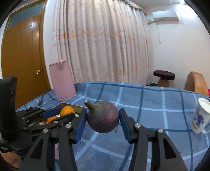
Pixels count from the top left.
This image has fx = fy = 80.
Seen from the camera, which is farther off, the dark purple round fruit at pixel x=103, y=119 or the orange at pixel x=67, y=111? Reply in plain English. My answer is the orange.
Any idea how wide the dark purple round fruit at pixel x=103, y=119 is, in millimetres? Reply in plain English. About 44 mm.
